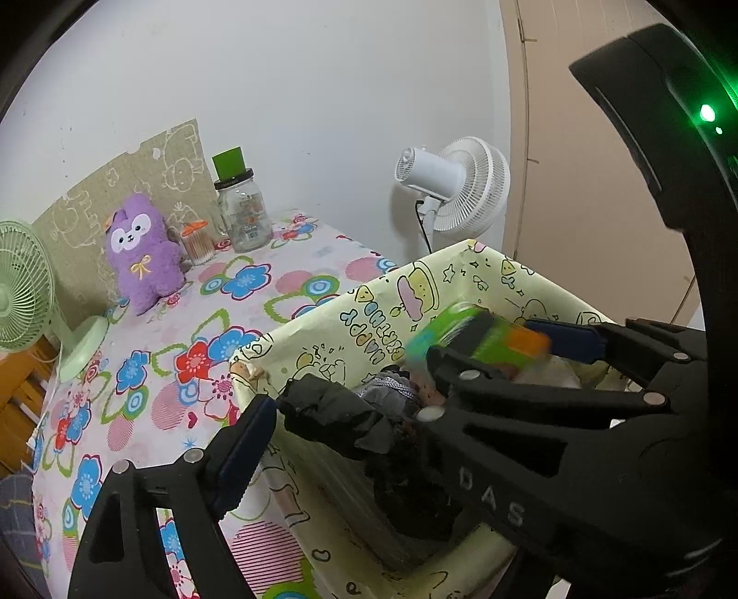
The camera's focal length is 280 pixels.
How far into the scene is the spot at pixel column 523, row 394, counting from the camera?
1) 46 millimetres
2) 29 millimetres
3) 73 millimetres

3) 73 millimetres

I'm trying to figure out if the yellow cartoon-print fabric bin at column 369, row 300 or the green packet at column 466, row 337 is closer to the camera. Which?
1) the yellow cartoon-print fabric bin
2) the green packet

2) the green packet

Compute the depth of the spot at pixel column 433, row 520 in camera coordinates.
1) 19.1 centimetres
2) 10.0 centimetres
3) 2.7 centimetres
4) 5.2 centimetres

2) 10.0 centimetres

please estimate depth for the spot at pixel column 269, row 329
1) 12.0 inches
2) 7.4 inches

1) 12.0 inches

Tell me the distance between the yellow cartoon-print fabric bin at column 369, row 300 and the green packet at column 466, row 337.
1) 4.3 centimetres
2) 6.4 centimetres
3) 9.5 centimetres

2) 6.4 centimetres

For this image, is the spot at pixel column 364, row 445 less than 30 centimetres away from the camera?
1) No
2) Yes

2) Yes

